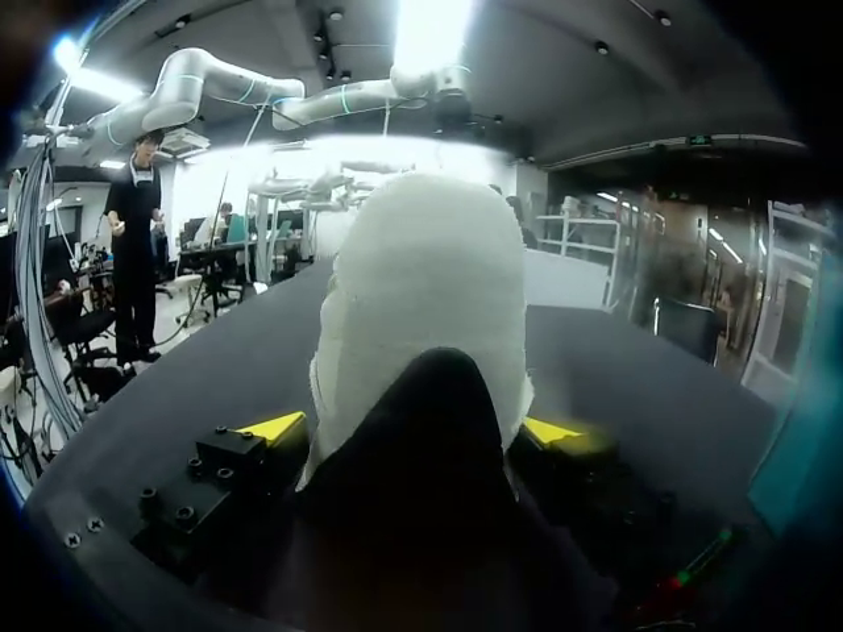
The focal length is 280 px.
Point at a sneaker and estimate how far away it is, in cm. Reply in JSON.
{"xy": [422, 344], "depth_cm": 7.3}
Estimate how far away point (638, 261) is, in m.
2.46
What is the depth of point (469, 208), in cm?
7.2
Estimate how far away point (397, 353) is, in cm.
7.4
